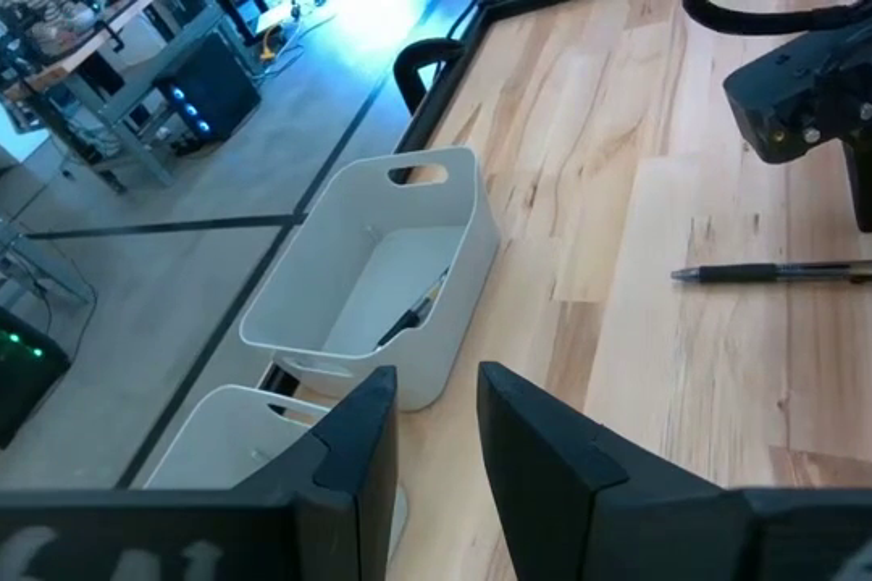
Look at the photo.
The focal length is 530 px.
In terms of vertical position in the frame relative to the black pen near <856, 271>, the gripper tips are further down.
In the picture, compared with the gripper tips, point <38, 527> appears lower.
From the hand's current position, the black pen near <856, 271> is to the right.
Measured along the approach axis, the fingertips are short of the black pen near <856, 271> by 18.0 centimeters.
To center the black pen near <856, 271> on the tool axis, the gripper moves 25.1 centimeters to the right and 3.0 centimeters down.
